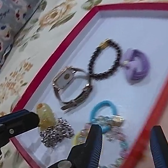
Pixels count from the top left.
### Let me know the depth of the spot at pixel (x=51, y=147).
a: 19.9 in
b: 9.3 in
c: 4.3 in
b: 9.3 in

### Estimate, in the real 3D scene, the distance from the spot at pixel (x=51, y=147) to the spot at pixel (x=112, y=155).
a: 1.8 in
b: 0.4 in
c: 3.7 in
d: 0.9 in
c: 3.7 in

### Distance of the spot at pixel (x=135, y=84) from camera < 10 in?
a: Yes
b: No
a: Yes

